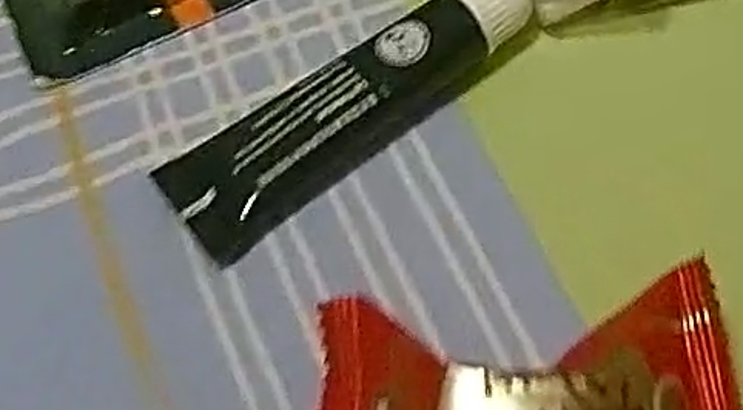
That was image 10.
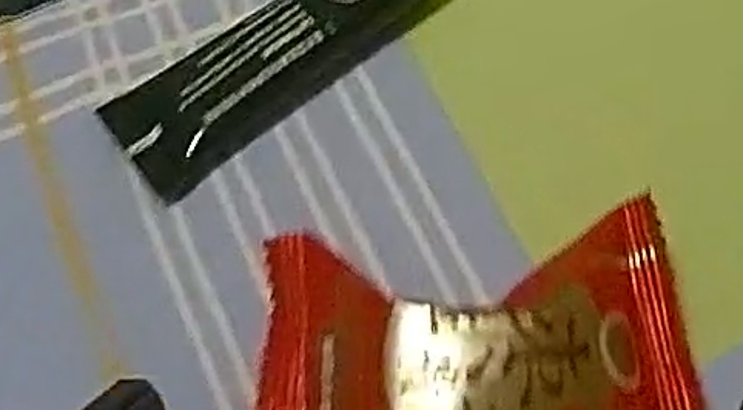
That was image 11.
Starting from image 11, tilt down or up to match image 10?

up

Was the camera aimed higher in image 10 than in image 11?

yes

